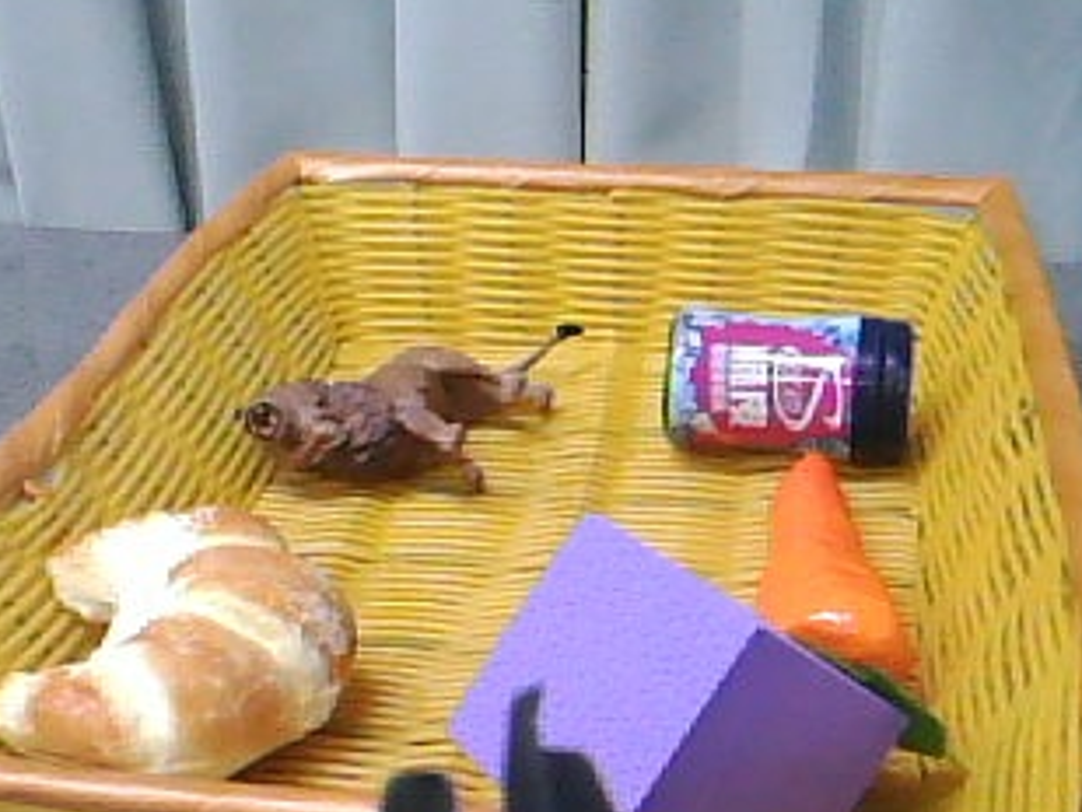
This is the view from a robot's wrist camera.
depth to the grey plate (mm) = not in view
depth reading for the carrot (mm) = 447
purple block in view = yes
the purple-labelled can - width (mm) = 44
